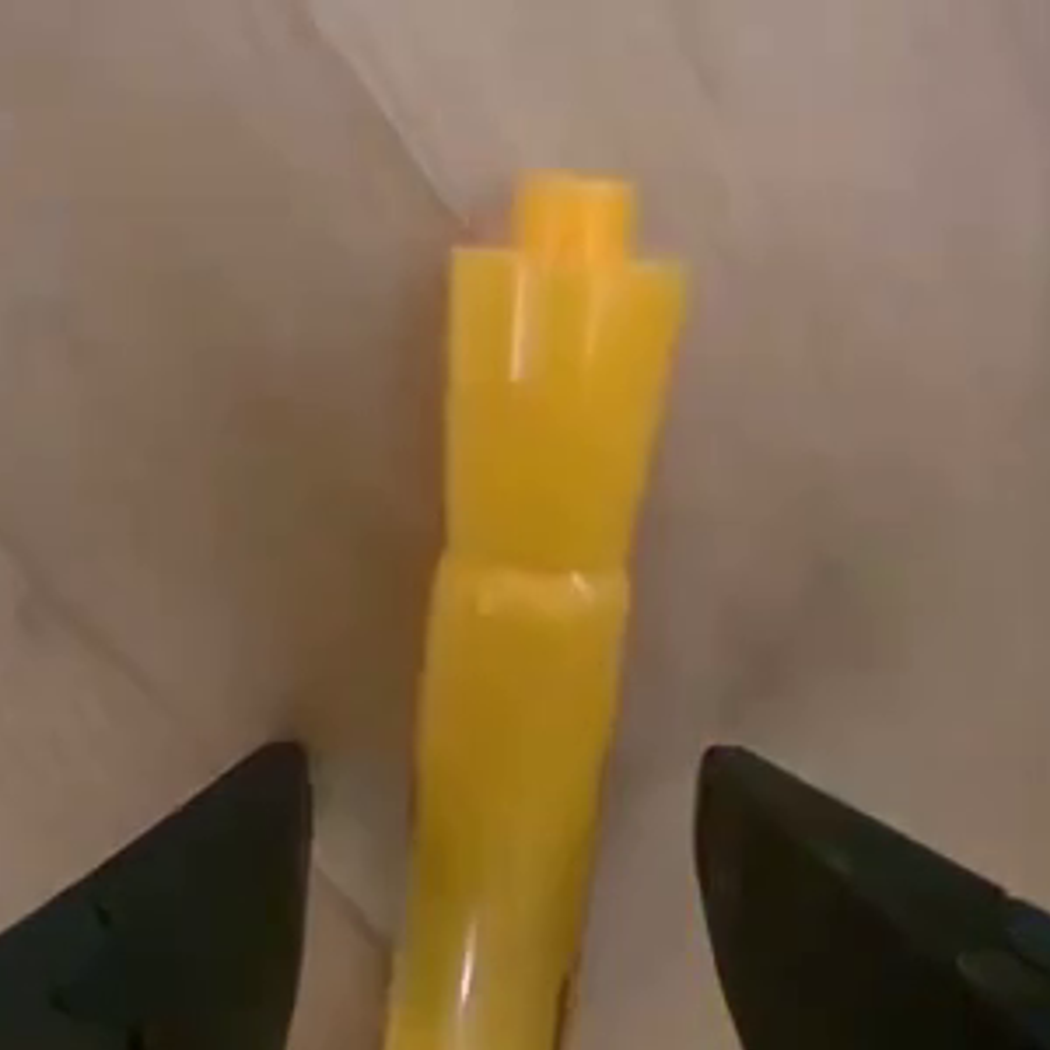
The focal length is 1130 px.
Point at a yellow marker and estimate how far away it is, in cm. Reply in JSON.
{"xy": [565, 309], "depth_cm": 8.3}
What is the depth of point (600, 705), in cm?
9.5
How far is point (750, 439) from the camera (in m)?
0.105
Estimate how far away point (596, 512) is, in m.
0.089
